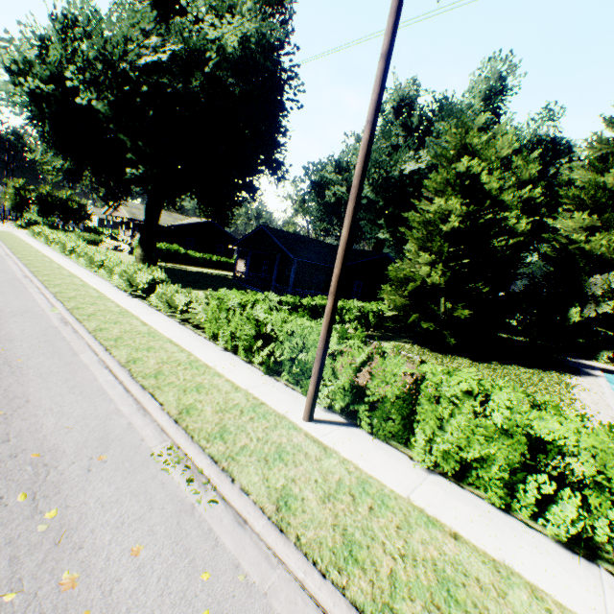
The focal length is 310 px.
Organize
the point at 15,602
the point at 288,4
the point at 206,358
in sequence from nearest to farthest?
1. the point at 15,602
2. the point at 206,358
3. the point at 288,4

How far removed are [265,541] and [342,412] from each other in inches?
146

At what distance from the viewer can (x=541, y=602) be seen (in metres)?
3.40

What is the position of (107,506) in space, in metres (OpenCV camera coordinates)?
(-2.34, 2.34, 3.61)

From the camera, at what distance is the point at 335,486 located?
454 cm

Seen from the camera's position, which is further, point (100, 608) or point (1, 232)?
point (1, 232)

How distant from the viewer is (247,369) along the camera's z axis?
841cm

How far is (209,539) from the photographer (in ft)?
11.3

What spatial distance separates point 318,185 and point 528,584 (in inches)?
1526

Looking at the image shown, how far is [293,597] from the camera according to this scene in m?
3.04

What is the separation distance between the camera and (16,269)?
16031 millimetres

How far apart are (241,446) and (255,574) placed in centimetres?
198

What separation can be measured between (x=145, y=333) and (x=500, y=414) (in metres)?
9.49

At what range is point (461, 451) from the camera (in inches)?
199

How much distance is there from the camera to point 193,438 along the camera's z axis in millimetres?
4977

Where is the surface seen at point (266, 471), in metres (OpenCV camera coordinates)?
(-0.61, 2.45, 4.57)

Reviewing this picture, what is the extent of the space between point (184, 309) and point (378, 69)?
395 inches

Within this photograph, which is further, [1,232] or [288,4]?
[1,232]

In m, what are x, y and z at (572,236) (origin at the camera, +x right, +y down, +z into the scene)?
(24.34, -6.47, 28.17)

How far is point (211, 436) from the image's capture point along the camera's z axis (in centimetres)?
512

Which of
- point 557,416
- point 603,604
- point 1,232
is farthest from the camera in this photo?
point 1,232

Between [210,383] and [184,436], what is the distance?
7.12 ft

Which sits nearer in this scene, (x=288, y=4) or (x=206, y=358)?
(x=206, y=358)
